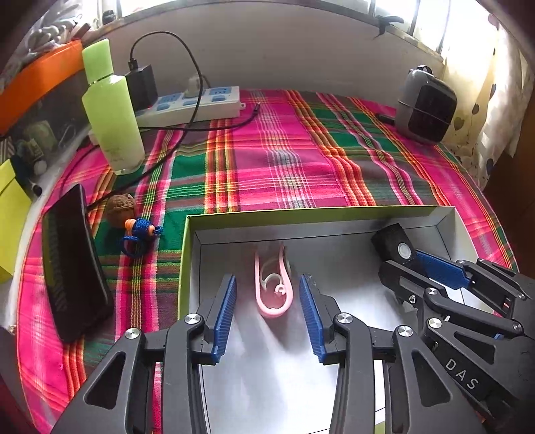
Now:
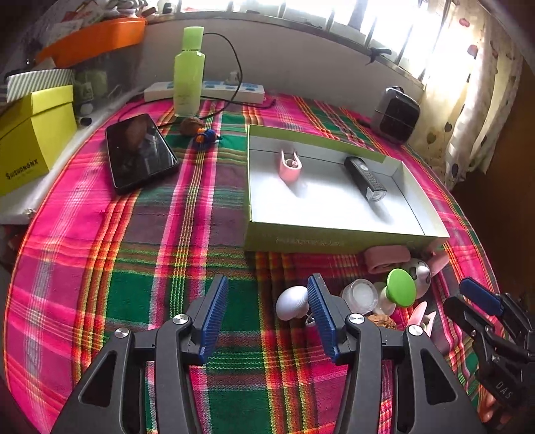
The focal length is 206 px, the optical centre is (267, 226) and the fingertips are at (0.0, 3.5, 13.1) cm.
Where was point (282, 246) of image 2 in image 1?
out of view
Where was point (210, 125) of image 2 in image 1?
[154, 189]
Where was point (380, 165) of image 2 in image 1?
[424, 218]
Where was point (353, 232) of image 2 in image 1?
out of view
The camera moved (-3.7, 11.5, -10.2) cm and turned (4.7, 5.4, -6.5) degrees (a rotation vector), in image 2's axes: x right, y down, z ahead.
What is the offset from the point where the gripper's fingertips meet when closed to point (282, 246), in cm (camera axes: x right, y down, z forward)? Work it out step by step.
Same point in image 1: out of view, so can't triangulate
Estimated depth ≈ 15.4 cm
Right of the camera = (x − centre x) × depth / focal length = (282 − 267) × 15.4 / 206 = 1.1 cm
Down from the camera = (y − centre y) × depth / focal length = (246 − 226) × 15.4 / 206 = 1.5 cm
From the fingertips = (right, down, depth) − fingertips = (1.1, 1.5, 15.4) − (0.0, 3.5, 13.1) = (1.1, -2.0, 2.3) cm
Between the fingers? no
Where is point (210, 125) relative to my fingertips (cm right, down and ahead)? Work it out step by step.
Same point in image 1: (154, 189)
Lens distortion: significant, but it mostly cancels in the depth
Corrected for the turn = (154, 189) rotated by (-4.7, -5.4, 6.5) degrees = (133, 190)
Shift in x = 133 − 210 = -77 px
Pixels from centre = 133 − 267 = -134 px
Depth = (focal length × move right − pixels from centre × move ahead) / shift = (206 × (-3.7) − (-134) × (-10.2)) / (-77) = (-762.2 − 1366.8) / (-77) = -2129 / (-77) = 27.6 cm
Right of the camera ≈ -8.6 cm
Down from the camera ≈ -15.3 cm
From the fingertips = (right, down, depth) − fingertips = (-8.6, -15.3, 27.6) − (0.0, 3.5, 13.1) = (-8.6, -18.8, 14.5) cm
Between the fingers? no
